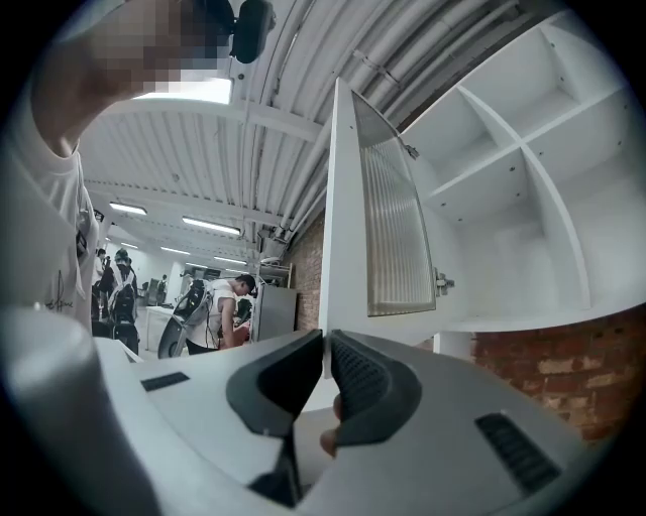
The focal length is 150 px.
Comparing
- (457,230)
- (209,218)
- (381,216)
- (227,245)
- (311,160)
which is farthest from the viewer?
(227,245)

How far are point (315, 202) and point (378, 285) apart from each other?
1.828 meters

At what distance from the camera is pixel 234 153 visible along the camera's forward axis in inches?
60.14

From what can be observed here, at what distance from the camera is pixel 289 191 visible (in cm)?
226.0

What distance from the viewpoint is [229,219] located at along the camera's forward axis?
9.796ft

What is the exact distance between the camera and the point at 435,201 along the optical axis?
13.20 inches

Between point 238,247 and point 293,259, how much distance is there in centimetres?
203.7

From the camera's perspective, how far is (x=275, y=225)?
9.687 feet

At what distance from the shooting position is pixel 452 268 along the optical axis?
32.1 centimetres

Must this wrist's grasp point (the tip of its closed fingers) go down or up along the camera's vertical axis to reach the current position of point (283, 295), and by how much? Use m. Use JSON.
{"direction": "down", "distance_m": 0.548}

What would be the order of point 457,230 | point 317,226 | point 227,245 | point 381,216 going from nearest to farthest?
point 381,216
point 457,230
point 317,226
point 227,245

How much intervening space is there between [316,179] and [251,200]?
4.993 feet

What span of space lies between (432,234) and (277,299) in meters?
2.122

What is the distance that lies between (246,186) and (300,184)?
45.84 inches

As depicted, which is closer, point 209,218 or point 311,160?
point 311,160

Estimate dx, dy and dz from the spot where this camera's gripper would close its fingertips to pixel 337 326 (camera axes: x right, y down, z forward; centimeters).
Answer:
(1.7, 0.5, 1.1)

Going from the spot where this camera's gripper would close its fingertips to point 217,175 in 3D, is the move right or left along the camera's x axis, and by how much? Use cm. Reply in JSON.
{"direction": "left", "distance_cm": 162.7}

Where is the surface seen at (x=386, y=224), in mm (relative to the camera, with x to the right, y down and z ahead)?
(75, -38, 180)

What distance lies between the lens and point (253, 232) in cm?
360.4

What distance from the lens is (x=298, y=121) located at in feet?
3.827

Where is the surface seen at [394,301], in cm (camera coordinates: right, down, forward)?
(7.6, 5.3, 15.7)

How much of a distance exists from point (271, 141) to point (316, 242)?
1.357 meters

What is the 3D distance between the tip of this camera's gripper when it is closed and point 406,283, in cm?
13.3

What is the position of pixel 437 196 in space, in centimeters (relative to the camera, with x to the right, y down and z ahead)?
(28.1, -14.7, 31.8)

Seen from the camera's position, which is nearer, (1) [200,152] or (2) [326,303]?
(2) [326,303]

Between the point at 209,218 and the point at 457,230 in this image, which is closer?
the point at 457,230

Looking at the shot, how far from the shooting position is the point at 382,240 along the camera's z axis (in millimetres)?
166
